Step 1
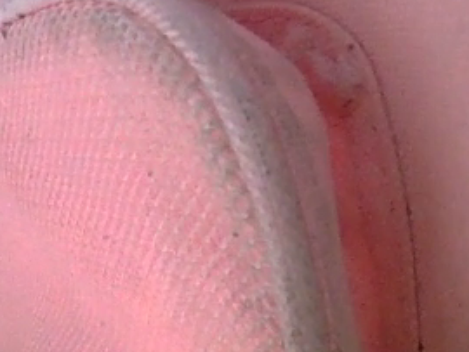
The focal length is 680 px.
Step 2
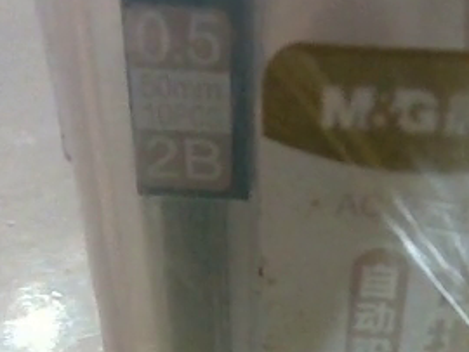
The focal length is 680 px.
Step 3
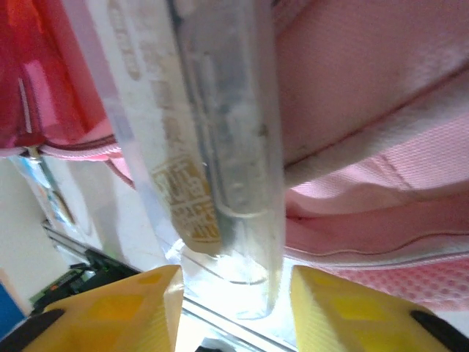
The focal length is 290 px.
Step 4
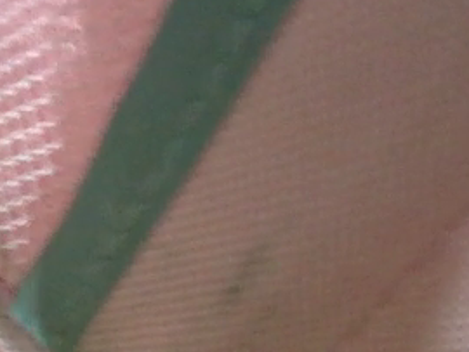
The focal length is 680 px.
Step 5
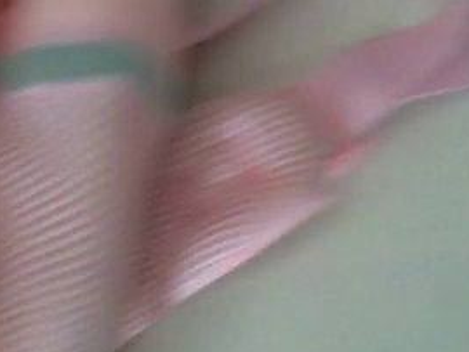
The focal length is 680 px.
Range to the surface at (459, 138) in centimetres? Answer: approximately 21 centimeters
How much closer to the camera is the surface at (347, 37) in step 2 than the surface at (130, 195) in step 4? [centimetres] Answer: 2 centimeters
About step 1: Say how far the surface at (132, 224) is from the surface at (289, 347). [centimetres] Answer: approximately 4 centimeters
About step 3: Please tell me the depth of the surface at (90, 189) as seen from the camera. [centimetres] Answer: approximately 43 centimeters
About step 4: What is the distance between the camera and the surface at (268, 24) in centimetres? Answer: approximately 7 centimeters
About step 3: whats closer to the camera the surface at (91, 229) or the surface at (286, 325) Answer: the surface at (286, 325)
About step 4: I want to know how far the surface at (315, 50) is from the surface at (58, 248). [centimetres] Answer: approximately 4 centimeters
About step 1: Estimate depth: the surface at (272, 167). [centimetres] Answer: approximately 8 centimeters
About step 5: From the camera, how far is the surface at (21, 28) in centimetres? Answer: approximately 19 centimeters
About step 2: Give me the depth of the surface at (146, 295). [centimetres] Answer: approximately 6 centimeters
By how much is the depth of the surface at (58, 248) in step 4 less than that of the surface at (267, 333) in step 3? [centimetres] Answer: 24 centimeters
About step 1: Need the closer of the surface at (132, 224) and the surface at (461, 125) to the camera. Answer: the surface at (461, 125)
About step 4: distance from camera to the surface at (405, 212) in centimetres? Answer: approximately 6 centimeters
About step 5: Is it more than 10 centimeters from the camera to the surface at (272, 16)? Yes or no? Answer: yes
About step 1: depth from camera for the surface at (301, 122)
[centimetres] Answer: approximately 9 centimeters
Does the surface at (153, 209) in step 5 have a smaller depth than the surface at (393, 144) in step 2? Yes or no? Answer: no
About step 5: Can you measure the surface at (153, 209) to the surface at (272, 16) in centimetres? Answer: approximately 8 centimeters
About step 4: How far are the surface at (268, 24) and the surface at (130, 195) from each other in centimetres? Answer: approximately 2 centimeters
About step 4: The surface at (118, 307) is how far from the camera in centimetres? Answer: approximately 7 centimeters
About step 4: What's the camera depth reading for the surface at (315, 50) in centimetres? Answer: approximately 6 centimeters
